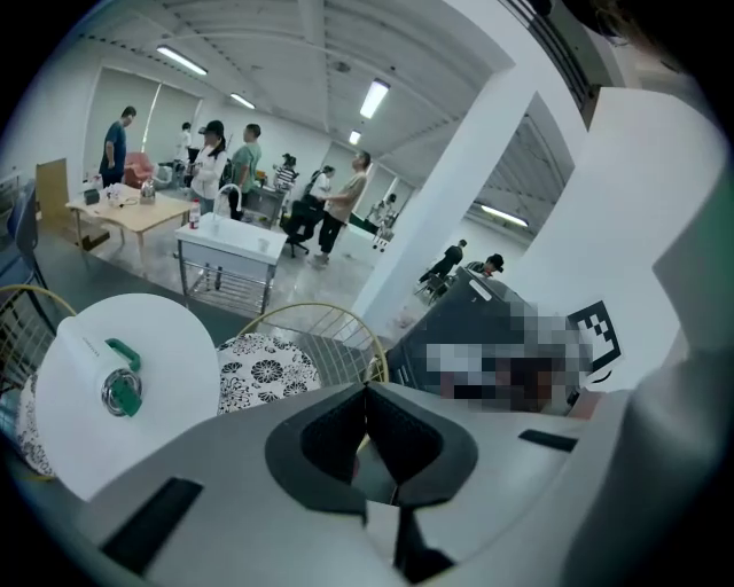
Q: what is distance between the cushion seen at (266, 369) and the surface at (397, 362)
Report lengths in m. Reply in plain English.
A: From the cushion seen at (266, 369) to the surface at (397, 362) it is 0.697m.
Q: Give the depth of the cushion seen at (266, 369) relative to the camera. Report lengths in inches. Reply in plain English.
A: In camera coordinates, the cushion seen at (266, 369) has a depth of 20.6in.
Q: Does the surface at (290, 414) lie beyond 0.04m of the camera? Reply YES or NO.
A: YES
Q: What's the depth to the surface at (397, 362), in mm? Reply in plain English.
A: The camera sees the surface at (397, 362) at a depth of 960mm.
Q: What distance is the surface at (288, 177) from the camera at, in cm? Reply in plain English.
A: The estimated depth of the surface at (288, 177) from the camera is 301.5cm.
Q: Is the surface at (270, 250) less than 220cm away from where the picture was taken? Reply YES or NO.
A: YES
